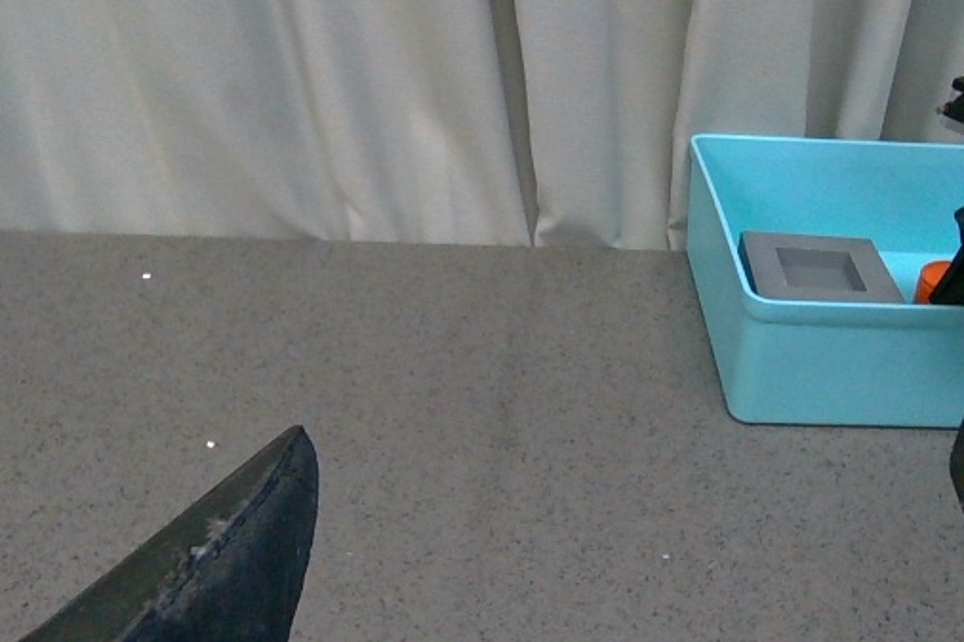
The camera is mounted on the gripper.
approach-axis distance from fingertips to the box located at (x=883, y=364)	29.6 cm
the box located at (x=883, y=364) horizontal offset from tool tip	right: 18.8 cm
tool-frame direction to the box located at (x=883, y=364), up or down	down
